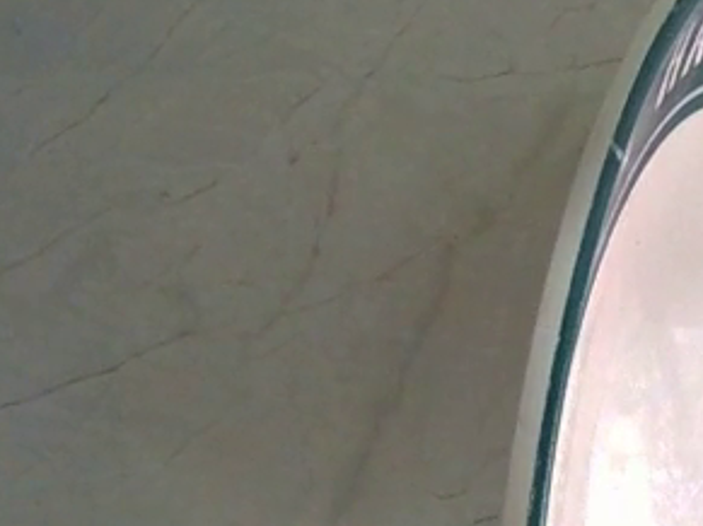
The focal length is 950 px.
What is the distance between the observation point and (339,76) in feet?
0.61

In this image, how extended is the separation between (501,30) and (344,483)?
0.10 m

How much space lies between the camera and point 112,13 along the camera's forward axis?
0.18 meters

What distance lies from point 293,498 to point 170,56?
86mm

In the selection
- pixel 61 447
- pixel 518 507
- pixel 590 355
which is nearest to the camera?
pixel 518 507

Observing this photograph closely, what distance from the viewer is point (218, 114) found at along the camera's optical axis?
18.2 cm

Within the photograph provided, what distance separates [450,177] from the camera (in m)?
0.19

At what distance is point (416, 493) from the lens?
0.629 ft

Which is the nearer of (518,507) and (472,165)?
(518,507)

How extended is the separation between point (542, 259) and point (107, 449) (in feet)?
0.30

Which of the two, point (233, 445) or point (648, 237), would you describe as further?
point (233, 445)

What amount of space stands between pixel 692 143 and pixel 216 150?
8.7cm

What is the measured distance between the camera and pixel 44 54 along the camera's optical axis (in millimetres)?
176

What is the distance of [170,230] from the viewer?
0.18m

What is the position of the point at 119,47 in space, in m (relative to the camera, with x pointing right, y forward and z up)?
(-0.041, 0.178, 0.038)

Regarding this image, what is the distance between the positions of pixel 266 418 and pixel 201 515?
21 mm

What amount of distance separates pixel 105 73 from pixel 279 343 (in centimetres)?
5.8

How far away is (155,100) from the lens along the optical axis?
0.18 metres

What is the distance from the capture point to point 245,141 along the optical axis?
0.18 meters

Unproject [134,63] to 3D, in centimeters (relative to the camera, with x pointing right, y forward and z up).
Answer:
(-3.8, 17.9, 3.6)

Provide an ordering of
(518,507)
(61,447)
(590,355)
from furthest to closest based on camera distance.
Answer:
1. (61,447)
2. (590,355)
3. (518,507)

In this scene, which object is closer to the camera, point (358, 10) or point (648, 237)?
point (648, 237)

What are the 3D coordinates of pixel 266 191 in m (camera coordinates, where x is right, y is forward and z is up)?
(-0.015, 0.185, 0.013)
